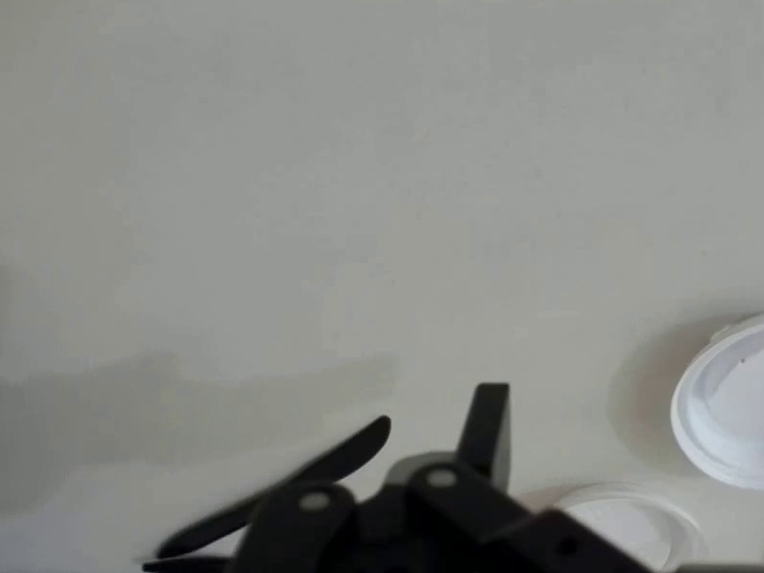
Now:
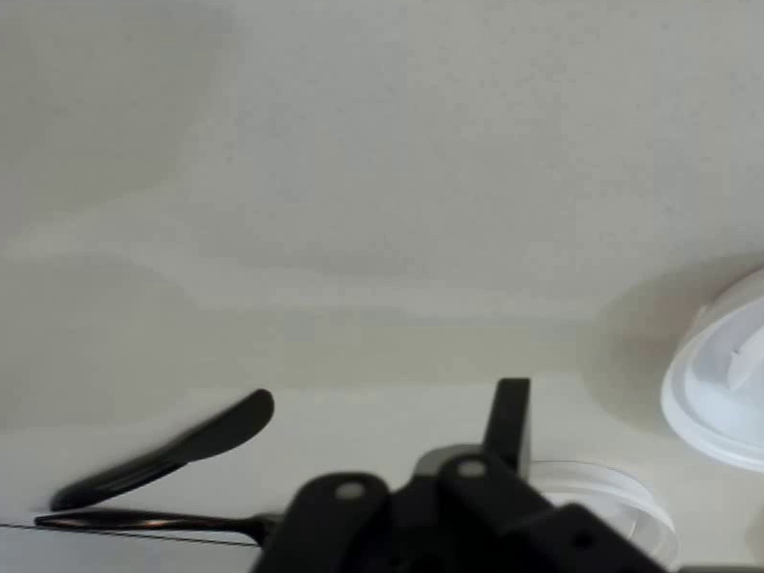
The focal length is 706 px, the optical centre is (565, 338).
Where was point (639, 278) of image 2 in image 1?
[659, 330]
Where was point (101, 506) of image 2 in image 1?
[199, 552]
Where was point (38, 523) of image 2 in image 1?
[144, 572]
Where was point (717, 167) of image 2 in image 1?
[709, 251]
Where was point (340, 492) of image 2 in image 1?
on the gripper
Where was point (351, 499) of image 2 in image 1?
on the gripper
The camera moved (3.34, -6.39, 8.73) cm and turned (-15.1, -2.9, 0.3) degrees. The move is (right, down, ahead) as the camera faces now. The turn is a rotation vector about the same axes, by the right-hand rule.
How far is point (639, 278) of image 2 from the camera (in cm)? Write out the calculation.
Same point in image 1: (659, 330)
Lens distortion: small
With the camera's turn undone = (659, 330) rotated by (15.1, 2.9, -0.3) degrees = (700, 137)
Shift in y = 137 - 278 = -141 px
Pixels from centre = 137 - 338 = -201 px
Depth = (focal length × move down - pixels from centre × move ahead) / shift = (706 × (-6.39) - (-201) × 8.73) / (-141) = (-4511.34 - (-1754.73)) / (-141) = -2756.61 / (-141) = 19.6 cm
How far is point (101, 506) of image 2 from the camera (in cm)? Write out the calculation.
Same point in image 1: (199, 552)
Lens distortion: small
With the camera's turn undone = (199, 552) rotated by (15.1, 2.9, -0.3) degrees = (258, 359)
Shift in x = 258 - 101 = 157 px
Pixels from centre = 258 - 565 = -307 px
Depth = (focal length × move right - pixels from centre × move ahead) / shift = (706 × 3.34 - (-307) × 8.73) / 157 = (2358.04 - (-2680.11)) / 157 = 5038.15 / 157 = 32.1 cm
